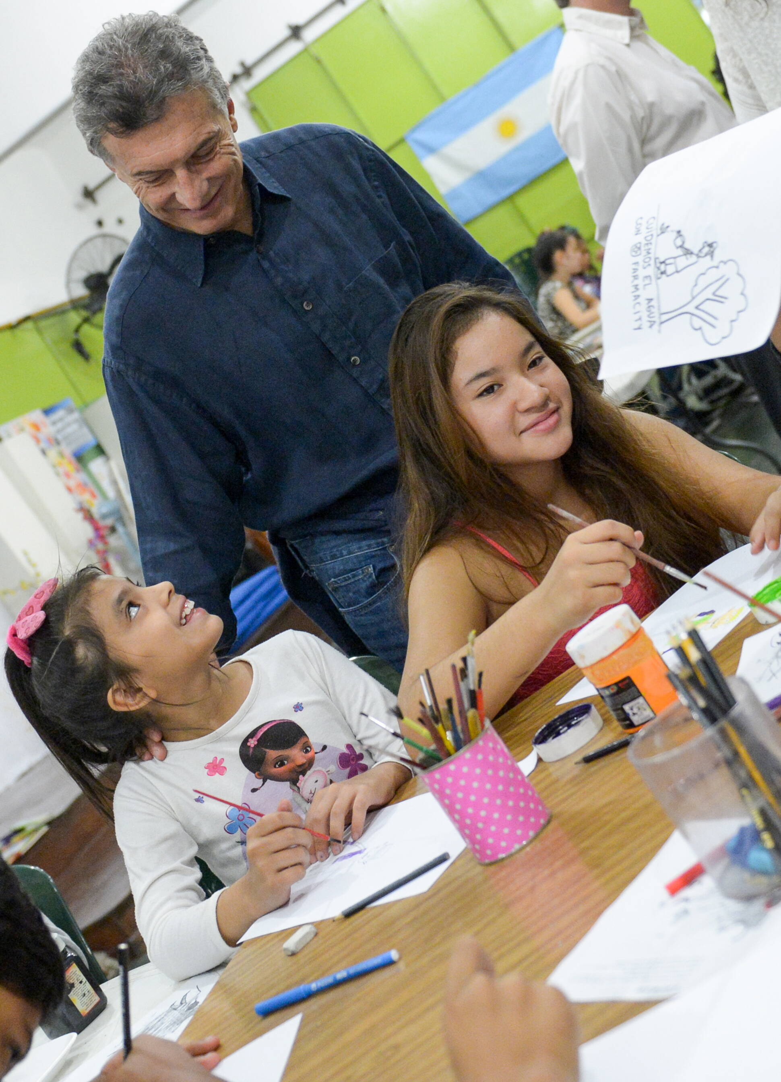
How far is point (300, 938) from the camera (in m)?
0.976
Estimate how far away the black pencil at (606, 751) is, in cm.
94.5
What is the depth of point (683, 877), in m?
0.667
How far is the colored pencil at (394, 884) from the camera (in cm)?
95.1
